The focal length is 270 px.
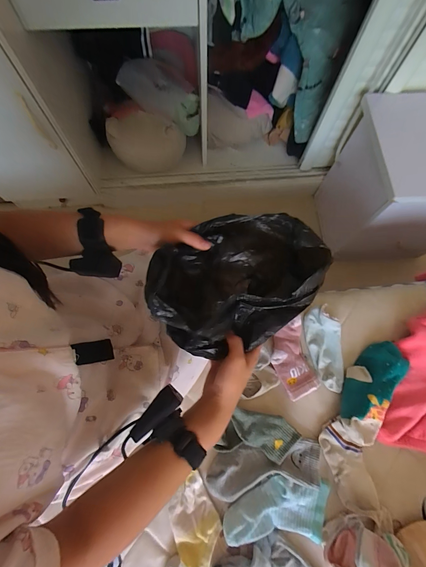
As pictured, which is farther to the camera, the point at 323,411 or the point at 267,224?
the point at 323,411

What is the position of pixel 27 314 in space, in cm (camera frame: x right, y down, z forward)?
(-19.6, 3.3, 29.0)

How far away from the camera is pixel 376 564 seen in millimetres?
419

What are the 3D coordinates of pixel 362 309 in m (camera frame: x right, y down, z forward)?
(0.335, 0.059, 0.616)

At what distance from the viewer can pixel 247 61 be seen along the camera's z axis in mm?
859

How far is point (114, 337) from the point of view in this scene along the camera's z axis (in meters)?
0.476

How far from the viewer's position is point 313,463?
0.509 m

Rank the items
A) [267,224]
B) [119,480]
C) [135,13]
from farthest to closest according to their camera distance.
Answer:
[135,13]
[267,224]
[119,480]

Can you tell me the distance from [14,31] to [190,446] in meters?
0.841

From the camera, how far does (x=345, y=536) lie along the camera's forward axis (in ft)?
1.507

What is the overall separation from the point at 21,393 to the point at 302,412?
0.495m

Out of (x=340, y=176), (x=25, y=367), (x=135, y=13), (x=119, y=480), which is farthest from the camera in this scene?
(x=340, y=176)

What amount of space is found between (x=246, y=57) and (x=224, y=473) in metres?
1.103

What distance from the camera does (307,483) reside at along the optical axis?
49.1 cm

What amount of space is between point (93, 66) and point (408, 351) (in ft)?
4.156

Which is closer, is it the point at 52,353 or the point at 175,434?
the point at 52,353

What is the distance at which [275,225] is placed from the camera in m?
0.409

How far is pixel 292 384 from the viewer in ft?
1.788

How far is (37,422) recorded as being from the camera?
0.777ft

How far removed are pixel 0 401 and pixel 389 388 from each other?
59.3 cm

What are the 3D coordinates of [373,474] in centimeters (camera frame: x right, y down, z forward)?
(30.3, 36.2, 51.9)

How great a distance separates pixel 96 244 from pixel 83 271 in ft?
0.168

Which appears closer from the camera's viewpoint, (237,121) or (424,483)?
(424,483)
